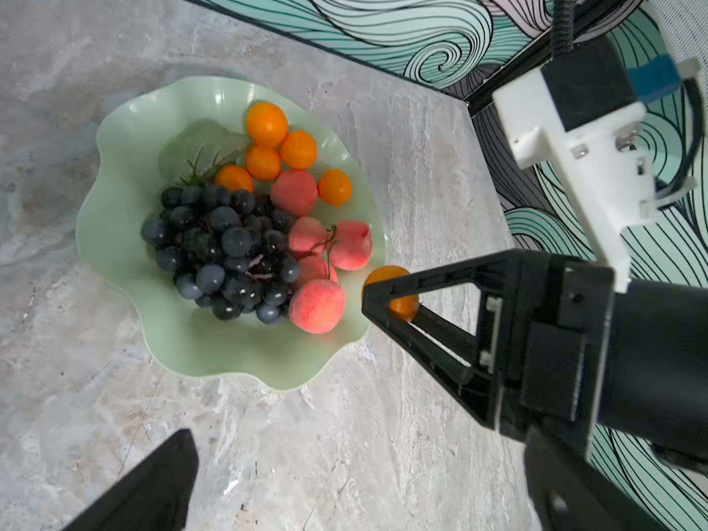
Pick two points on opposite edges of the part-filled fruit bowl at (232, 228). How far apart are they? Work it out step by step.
Real size ≈ 21.5 cm
Edges: (200, 376), (266, 88)
Size in pixels = √((266 − 200)² + (376 − 88)²) = 295 px
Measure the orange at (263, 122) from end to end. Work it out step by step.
Real size ≈ 3.3 cm
Edges: (246, 119), (288, 128)
Size in pixels = √((288 − 246)² + (128 − 119)²) = 43 px
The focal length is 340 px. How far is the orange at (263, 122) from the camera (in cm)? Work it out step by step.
Depth = focal length × real size / size in pixels = 340 × 3.3 / 43 = 26.1 cm
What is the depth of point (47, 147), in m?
0.241
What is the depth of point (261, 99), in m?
0.289
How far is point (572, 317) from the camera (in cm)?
10.6
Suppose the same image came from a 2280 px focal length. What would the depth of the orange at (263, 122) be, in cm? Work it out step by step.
Depth = focal length × real size / size in pixels = 2280 × 3.3 / 43 = 175.0 cm
